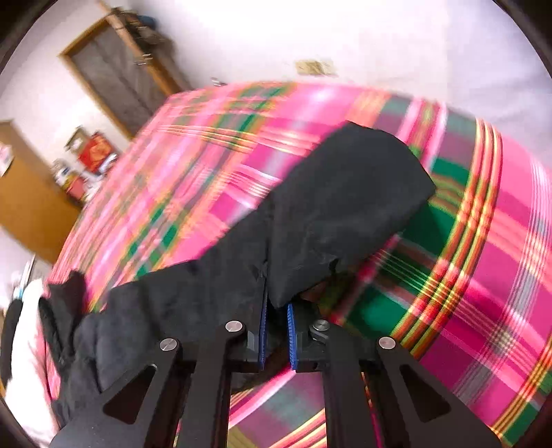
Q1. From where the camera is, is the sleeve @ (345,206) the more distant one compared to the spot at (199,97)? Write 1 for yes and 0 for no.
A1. 0

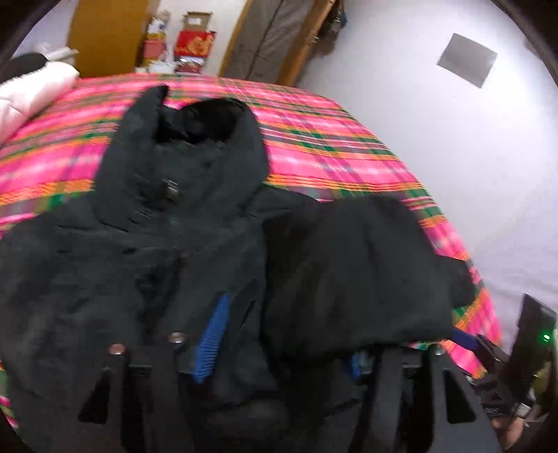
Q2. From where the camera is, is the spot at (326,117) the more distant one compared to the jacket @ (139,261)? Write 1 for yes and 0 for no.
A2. 1

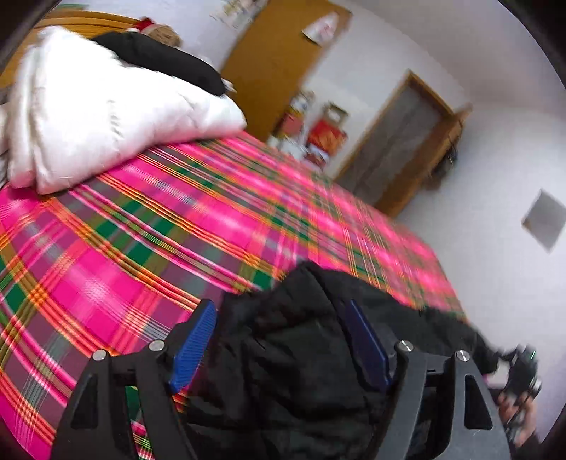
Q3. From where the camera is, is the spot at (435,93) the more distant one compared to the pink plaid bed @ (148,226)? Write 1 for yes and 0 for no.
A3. 1

